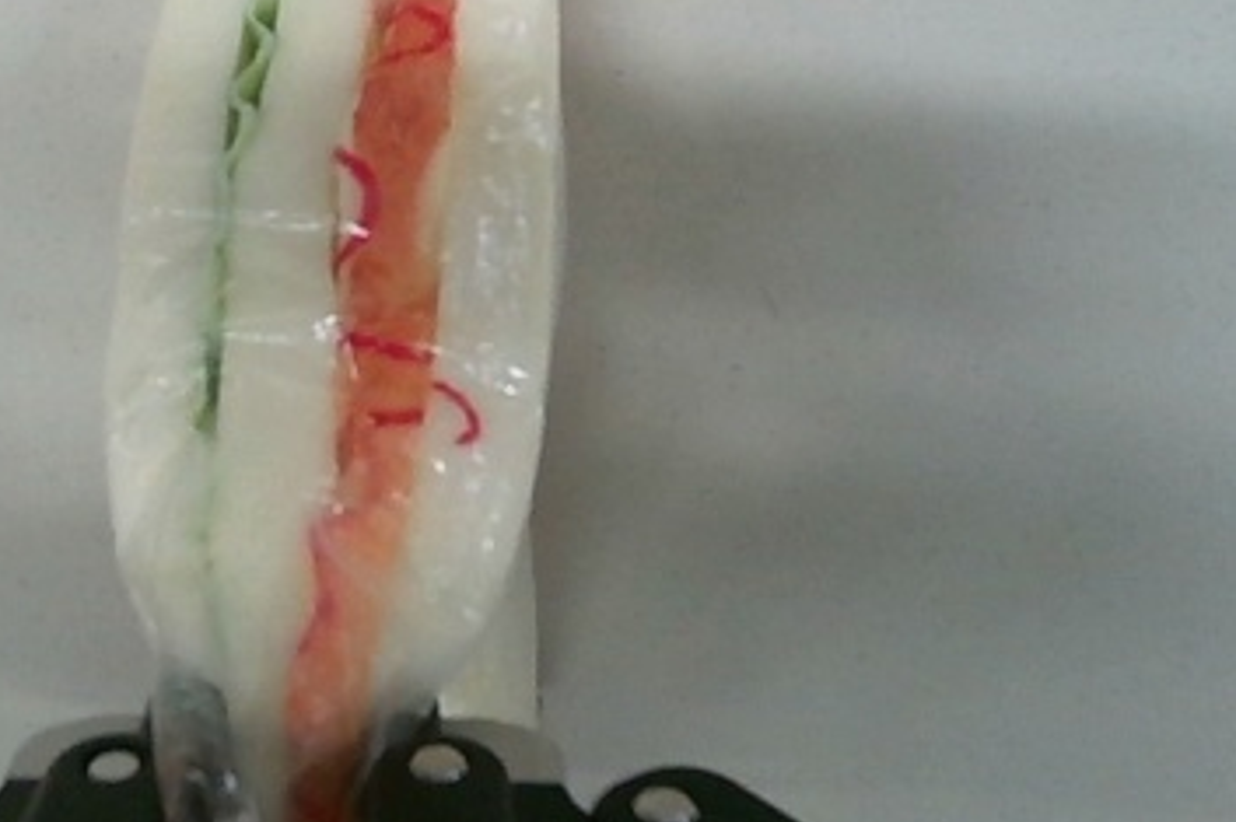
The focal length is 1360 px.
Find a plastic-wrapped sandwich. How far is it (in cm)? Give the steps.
Location: (327, 365)
Opposite edges: (109, 363), (541, 403)
Size in the image = √((541 − 109)² + (403 − 363)²) = 434 px
Actual size ≈ 4.5 cm
Depth = focal length × actual size / size in the image = 1360 × 4.5 / 434 = 14.1 cm
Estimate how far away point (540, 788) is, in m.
0.123
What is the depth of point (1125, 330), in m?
0.207
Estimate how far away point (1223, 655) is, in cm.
22.0
